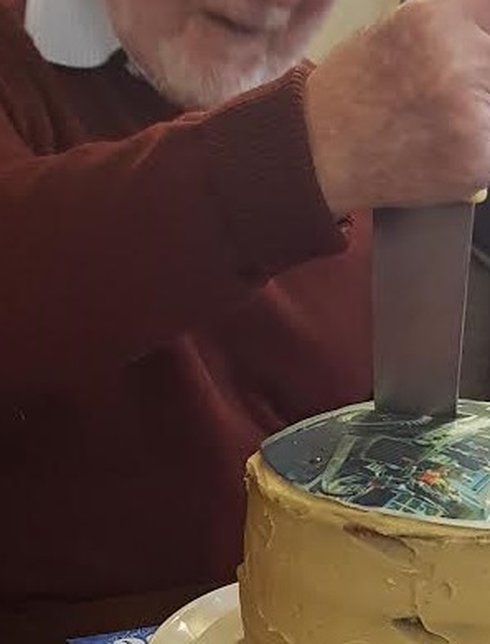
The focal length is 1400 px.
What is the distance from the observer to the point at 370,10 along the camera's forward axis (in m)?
1.37

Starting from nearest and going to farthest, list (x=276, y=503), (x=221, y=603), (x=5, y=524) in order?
(x=276, y=503) < (x=221, y=603) < (x=5, y=524)

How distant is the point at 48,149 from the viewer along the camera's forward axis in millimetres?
1113

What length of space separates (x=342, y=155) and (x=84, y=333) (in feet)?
0.58

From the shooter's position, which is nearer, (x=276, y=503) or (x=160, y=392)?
(x=276, y=503)

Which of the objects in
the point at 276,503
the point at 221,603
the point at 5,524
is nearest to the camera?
the point at 276,503

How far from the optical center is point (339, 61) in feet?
2.46

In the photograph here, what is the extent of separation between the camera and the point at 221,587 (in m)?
0.88

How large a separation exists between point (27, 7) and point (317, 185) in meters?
0.50

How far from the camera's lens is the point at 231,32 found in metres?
1.16

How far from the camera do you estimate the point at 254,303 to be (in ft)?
3.85

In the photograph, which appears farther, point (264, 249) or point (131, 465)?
point (131, 465)

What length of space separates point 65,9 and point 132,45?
0.21 feet

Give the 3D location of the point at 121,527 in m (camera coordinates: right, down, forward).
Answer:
(-0.10, 0.16, 1.10)

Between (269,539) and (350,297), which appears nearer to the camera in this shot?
(269,539)

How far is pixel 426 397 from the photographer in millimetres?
783

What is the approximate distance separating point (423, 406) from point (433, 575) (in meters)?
0.14

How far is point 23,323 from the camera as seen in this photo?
2.62 ft

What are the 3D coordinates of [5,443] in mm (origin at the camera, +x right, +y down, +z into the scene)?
(-182, 92, 1086)

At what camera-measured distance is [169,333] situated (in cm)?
79

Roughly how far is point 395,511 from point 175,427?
18.2 inches

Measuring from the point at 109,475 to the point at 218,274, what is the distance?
38cm

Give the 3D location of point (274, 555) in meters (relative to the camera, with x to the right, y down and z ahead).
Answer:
(0.01, 0.12, 0.71)
